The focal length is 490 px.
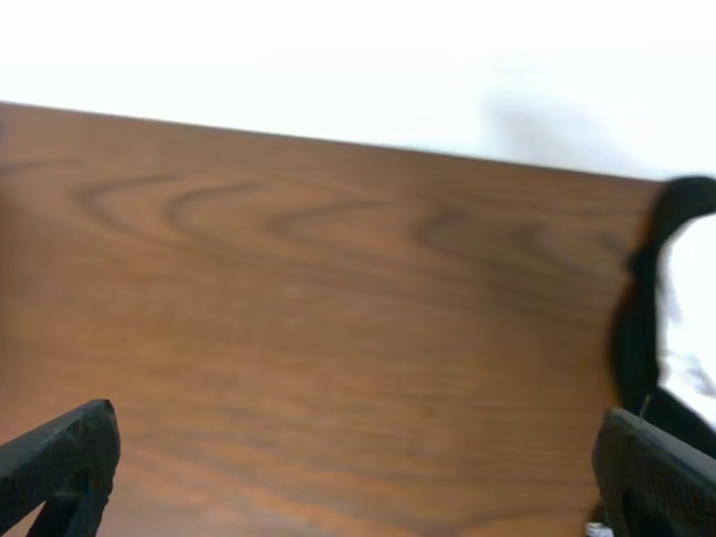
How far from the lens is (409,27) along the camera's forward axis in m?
0.362

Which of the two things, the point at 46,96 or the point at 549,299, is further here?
the point at 46,96

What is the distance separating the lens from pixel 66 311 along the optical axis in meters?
0.427

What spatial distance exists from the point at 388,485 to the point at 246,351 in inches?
6.13

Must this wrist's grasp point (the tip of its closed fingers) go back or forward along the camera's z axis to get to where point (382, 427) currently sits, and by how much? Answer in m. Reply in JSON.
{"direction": "forward", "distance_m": 0.285}

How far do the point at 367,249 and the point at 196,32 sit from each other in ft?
0.769

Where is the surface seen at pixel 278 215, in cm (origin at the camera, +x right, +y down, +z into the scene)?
(-7.6, -5.1, 46.2)

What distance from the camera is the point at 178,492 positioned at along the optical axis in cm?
36.4

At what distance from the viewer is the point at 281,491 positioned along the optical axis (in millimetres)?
363

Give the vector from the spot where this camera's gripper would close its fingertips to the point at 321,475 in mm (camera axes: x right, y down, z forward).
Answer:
(-27, 122, 272)

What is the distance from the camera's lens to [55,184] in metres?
0.483

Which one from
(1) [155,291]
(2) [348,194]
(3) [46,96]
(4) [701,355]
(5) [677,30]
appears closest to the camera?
(5) [677,30]

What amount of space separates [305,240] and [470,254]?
0.152 metres

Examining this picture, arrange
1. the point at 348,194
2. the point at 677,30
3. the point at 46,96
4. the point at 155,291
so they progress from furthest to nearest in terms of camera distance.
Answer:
the point at 46,96, the point at 348,194, the point at 155,291, the point at 677,30

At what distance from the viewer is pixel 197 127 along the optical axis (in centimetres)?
50.9

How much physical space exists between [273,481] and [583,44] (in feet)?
1.301

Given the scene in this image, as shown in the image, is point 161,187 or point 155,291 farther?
point 161,187

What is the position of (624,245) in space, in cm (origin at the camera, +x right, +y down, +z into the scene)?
(24.3, -2.1, 44.0)

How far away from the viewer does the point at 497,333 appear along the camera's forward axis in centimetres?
40.9

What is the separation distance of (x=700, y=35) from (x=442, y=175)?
222mm

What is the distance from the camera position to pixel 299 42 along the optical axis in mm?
392

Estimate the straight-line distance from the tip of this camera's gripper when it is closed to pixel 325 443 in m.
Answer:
0.300

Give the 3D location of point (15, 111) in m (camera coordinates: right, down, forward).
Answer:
(-0.375, -0.173, 0.524)

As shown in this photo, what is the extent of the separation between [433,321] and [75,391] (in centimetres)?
30.4

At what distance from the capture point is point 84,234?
0.458m

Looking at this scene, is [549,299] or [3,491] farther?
[549,299]

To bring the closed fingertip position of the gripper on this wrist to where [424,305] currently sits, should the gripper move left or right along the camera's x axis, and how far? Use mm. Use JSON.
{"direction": "right", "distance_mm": 58}
